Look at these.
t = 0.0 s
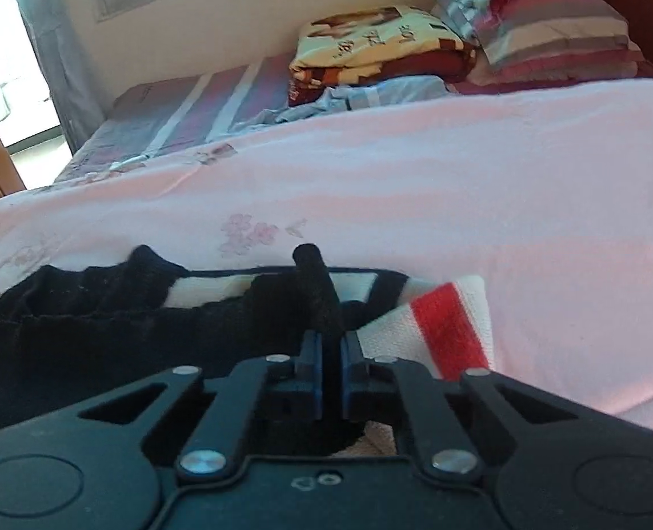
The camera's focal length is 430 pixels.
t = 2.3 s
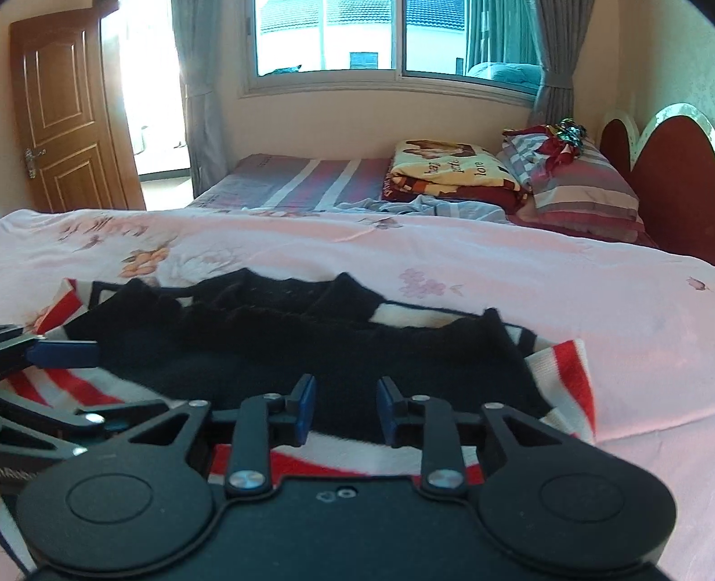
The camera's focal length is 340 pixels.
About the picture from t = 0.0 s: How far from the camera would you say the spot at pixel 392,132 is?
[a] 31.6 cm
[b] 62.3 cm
[a] 31.6 cm
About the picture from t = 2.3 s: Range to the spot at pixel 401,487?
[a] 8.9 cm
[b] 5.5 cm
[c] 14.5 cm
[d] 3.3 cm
[b] 5.5 cm
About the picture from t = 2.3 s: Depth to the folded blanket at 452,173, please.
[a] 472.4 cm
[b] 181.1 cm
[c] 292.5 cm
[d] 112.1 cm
[d] 112.1 cm
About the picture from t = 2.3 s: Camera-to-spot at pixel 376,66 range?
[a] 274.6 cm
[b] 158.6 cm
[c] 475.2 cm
[b] 158.6 cm
